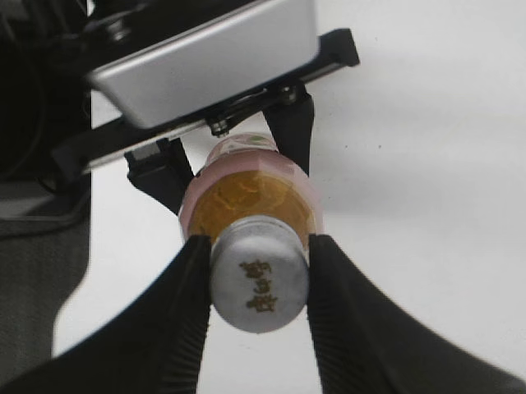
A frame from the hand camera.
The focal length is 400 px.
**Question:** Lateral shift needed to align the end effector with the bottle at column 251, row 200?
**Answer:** left by 0.3 centimetres

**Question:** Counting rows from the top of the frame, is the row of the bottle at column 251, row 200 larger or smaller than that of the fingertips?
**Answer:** smaller

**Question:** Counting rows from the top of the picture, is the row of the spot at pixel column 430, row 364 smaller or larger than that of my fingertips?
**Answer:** larger

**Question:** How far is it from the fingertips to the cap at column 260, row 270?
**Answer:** 1.4 centimetres

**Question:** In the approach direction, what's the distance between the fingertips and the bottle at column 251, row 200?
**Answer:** 2.5 centimetres

